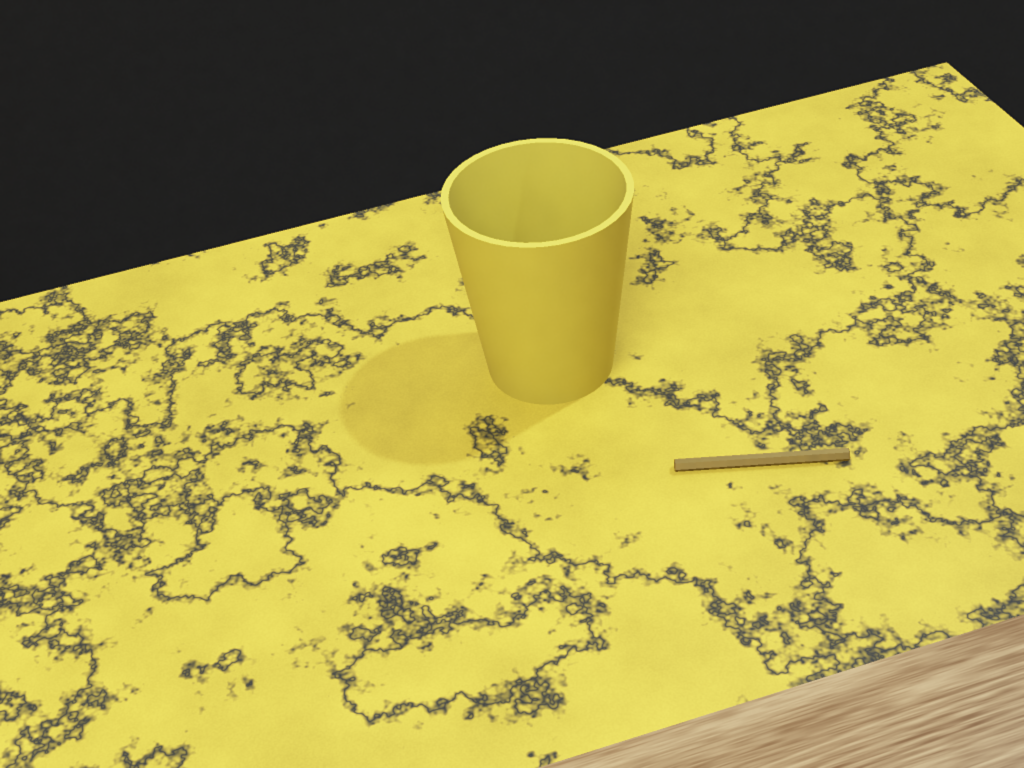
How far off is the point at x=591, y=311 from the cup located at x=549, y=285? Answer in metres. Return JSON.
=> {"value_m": 0.027}
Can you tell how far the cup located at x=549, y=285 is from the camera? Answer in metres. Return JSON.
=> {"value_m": 0.589}
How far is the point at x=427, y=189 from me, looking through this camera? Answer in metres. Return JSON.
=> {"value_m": 2.456}
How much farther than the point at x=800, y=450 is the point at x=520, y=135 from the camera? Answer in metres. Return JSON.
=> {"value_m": 1.948}
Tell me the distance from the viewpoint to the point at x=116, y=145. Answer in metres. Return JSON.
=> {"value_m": 2.632}
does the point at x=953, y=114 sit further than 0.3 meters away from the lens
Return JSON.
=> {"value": true}
